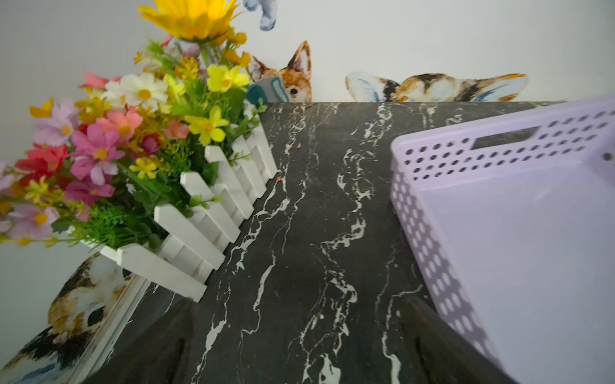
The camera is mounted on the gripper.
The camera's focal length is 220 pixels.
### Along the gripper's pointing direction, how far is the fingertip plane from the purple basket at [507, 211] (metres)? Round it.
0.15 m

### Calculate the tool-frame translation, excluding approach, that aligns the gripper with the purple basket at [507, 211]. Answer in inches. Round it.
right: 9 in, down: 2 in

